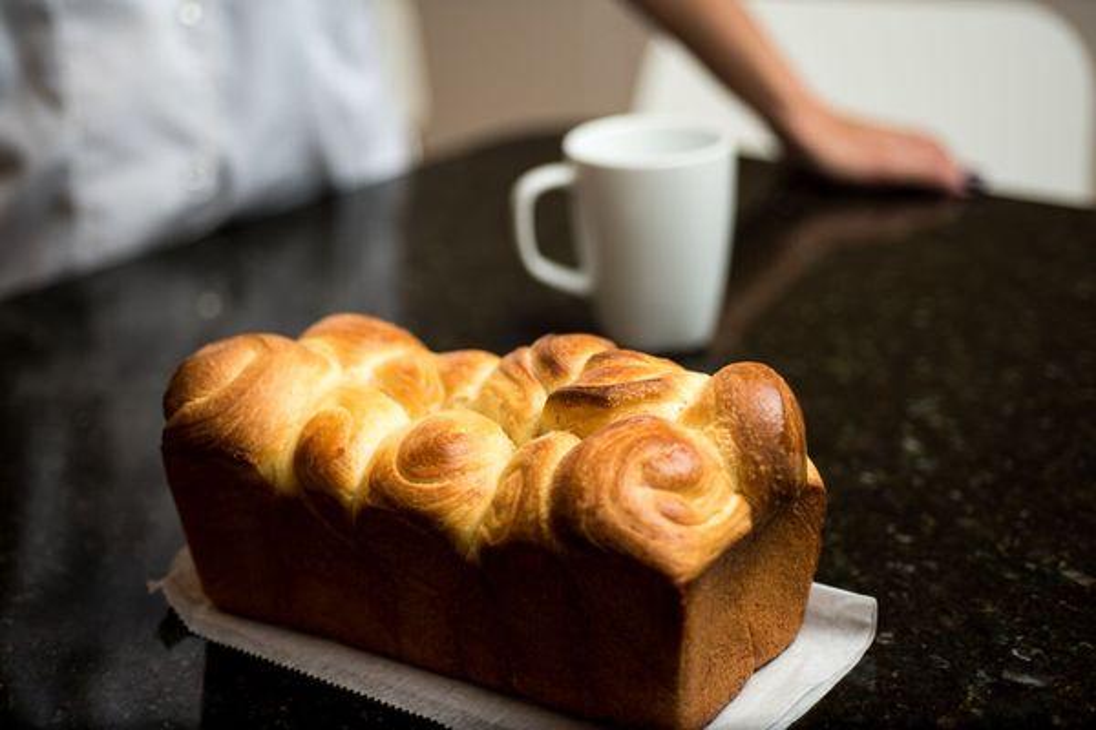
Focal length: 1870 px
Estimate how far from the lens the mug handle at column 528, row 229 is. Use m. 0.945
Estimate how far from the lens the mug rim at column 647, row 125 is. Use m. 0.936
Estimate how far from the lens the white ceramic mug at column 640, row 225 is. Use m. 0.875
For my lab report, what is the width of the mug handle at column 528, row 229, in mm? 41
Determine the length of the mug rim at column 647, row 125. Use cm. 8.0
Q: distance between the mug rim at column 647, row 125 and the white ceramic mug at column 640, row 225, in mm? 82
